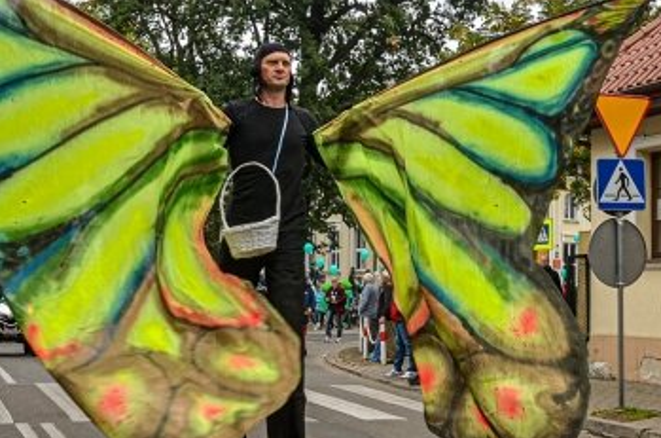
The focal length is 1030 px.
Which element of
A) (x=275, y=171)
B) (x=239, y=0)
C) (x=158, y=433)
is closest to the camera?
(x=158, y=433)

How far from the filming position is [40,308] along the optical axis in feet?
12.7

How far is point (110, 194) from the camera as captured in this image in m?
4.11

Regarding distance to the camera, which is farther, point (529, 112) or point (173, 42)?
point (173, 42)

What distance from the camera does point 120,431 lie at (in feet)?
12.4

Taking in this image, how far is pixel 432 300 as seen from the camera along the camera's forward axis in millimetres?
4294

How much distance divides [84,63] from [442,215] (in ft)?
5.11

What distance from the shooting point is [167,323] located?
4.06 metres

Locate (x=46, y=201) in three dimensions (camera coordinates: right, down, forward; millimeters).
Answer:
(-1067, -65, 3989)

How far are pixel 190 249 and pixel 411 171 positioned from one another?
98 centimetres

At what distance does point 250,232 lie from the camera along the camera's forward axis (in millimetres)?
4340

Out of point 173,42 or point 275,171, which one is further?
point 173,42

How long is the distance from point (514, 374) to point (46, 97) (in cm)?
211

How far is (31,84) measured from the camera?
4.02m

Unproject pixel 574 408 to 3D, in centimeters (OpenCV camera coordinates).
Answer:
(95, 74, 396)

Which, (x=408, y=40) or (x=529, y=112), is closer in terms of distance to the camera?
(x=529, y=112)

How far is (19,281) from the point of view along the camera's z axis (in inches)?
153

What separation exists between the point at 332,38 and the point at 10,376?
54.4 feet

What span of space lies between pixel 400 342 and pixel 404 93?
14.2 meters

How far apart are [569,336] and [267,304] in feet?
4.05

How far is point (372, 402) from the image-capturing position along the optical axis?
1439cm

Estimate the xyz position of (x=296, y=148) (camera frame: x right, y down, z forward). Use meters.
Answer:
(-0.15, -0.31, 4.61)

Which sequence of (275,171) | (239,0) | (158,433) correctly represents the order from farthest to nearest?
(239,0), (275,171), (158,433)
